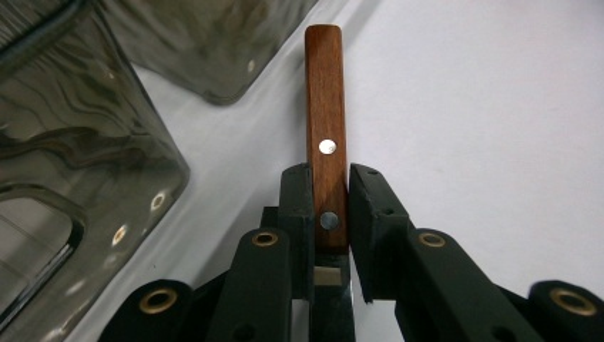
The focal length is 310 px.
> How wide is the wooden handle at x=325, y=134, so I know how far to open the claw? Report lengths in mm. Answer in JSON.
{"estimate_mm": 12}
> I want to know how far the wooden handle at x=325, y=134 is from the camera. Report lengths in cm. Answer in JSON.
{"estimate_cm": 10.4}
